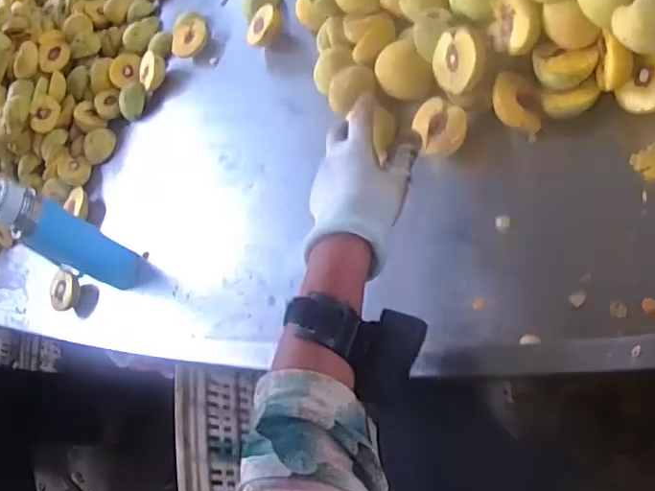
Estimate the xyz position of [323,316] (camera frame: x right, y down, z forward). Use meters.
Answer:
(-0.004, 0.049, 0.416)

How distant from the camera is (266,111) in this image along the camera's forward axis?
0.761 metres

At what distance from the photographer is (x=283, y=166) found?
2.331 feet

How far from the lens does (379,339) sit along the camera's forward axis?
41.8 cm

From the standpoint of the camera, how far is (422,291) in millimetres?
550

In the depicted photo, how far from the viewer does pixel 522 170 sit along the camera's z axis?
54.9 cm

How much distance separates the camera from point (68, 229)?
29.50 inches

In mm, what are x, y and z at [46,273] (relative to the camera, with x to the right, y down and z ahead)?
(-492, 64, 927)

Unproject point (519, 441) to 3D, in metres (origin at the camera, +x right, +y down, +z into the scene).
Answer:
(0.193, 0.219, 0.599)

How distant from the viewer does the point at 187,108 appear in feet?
2.827

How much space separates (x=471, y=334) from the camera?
0.509 m

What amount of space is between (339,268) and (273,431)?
0.133 meters

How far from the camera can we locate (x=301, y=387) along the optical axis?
15.27 inches
